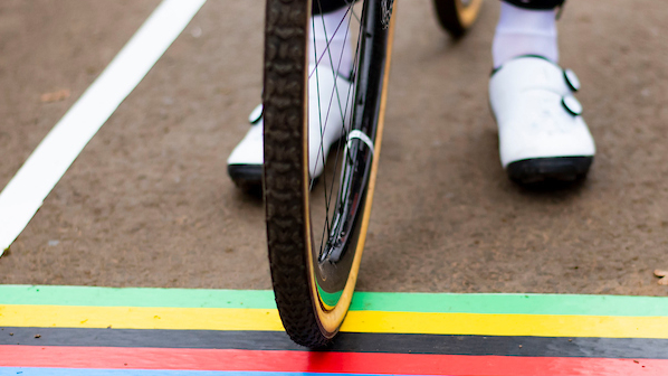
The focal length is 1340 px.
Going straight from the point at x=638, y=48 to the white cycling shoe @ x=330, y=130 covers forty-three centimetres.
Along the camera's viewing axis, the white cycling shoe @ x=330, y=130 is one hundred thirty-two centimetres out.
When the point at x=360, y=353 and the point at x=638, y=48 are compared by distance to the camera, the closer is the point at x=360, y=353.
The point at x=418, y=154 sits one hundred forty centimetres from the camera.
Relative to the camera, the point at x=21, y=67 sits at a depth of one hundred fifty-five centimetres.
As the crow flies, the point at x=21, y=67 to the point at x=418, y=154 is fifty-one centimetres.
